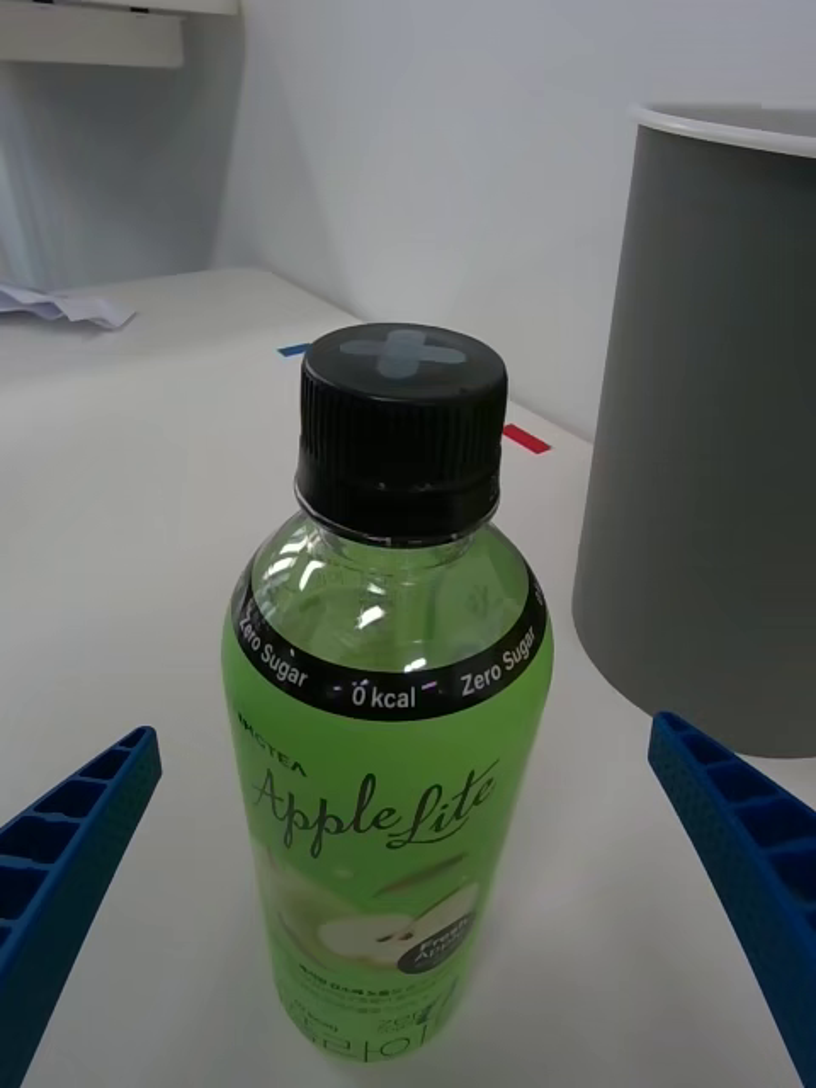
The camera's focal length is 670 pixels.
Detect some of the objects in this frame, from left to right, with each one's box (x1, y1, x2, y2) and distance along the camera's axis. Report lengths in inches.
white crumpled paper: [0, 282, 136, 330]; 25.1 in
green plastic bottle: [223, 325, 552, 1062]; 4.0 in
blue tape: [277, 343, 309, 357]; 24.6 in
red tape: [503, 423, 552, 454]; 20.3 in
gray cylindrical bin: [573, 107, 816, 756]; 10.3 in

